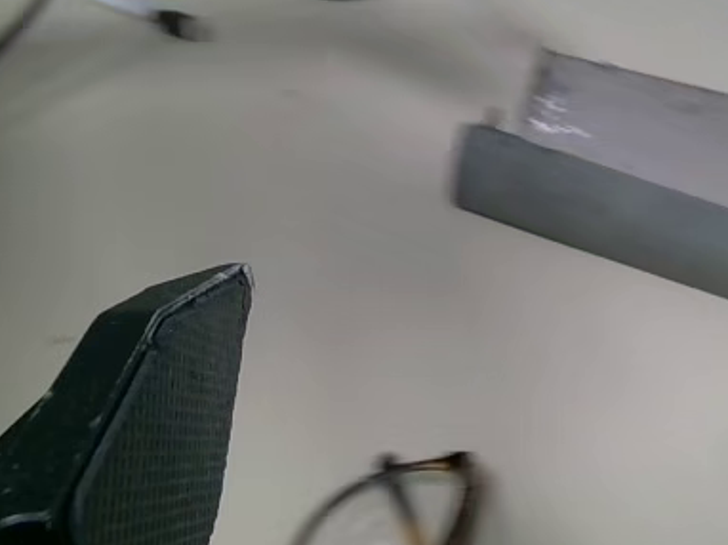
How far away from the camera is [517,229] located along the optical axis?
1.033ft

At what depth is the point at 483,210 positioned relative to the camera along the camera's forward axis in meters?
0.316

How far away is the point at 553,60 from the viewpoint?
0.368m

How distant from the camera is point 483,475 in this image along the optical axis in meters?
0.217

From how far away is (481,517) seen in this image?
0.677 ft

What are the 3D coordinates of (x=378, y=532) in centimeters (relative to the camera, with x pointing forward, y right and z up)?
(20.3, 0.4, -6.9)

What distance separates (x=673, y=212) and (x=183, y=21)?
1.027 ft

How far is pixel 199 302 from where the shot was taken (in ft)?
0.279

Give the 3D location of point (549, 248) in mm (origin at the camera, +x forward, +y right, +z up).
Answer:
(304, 77, 10)

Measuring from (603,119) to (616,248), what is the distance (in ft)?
0.300

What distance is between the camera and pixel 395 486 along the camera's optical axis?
21.2 centimetres

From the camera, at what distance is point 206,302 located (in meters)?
0.087

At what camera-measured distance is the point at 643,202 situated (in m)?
0.283

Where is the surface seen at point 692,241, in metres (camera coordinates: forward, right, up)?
(0.279, 0.127, 0.012)

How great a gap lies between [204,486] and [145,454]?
0.053ft

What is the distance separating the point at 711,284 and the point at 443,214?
11.3 cm

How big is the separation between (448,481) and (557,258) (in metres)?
0.120

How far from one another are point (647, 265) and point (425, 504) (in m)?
0.143
